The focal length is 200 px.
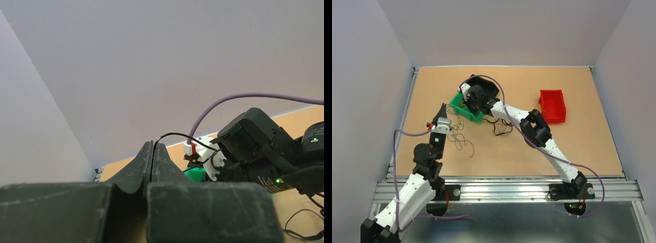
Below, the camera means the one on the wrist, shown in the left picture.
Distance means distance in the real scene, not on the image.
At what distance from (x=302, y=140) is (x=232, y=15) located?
0.455 metres

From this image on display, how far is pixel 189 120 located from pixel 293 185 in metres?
0.476

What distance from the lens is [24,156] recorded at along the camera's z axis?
457 millimetres

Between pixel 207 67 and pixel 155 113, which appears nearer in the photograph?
pixel 207 67

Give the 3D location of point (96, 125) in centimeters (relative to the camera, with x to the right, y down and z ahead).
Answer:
(-23.1, 0.2, 68.7)

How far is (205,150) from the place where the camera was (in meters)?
0.335

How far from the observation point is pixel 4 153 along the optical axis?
1.340ft

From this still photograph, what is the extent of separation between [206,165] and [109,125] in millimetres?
443

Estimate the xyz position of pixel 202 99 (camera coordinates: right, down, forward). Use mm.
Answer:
(132, -82, 666)

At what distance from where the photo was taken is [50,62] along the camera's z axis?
0.588 metres

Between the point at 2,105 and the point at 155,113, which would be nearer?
the point at 2,105

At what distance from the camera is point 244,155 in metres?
0.273

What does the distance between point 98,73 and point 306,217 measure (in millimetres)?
620

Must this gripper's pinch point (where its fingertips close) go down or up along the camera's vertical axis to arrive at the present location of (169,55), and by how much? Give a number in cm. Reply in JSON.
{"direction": "up", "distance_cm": 22.5}

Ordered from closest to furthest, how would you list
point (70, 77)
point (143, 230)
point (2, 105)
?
point (143, 230) → point (2, 105) → point (70, 77)

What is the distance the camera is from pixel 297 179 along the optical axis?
8.89 inches

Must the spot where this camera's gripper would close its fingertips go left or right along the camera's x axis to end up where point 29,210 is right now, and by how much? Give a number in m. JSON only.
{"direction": "left", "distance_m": 0.016}

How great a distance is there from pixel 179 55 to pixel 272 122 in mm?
406

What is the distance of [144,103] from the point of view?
2.176 ft

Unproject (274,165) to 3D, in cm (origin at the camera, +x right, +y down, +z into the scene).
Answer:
(14.3, 5.3, 25.2)

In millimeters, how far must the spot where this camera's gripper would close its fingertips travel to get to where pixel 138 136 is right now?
576

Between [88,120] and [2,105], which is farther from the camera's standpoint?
[88,120]

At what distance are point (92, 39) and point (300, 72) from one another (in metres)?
0.658

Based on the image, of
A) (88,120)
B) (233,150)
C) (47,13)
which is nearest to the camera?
(233,150)

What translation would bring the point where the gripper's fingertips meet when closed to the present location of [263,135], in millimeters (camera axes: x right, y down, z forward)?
(131, -2, 98)

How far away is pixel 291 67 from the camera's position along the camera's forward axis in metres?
0.630

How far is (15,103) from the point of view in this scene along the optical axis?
47.4 centimetres
